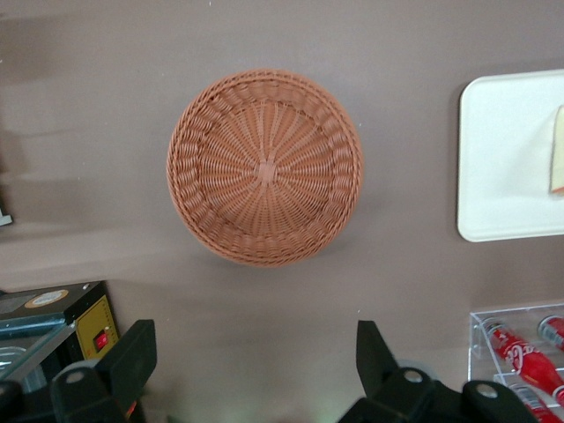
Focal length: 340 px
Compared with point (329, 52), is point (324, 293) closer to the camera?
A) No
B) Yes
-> A
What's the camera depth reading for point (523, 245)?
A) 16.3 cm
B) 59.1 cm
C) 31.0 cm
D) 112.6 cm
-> B
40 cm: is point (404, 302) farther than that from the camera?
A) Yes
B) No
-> A
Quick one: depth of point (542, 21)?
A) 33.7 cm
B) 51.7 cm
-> B
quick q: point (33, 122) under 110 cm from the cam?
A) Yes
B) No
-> A
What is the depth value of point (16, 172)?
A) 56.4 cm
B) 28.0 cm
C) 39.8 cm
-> A
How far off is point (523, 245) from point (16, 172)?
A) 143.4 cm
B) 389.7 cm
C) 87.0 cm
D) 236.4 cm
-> C
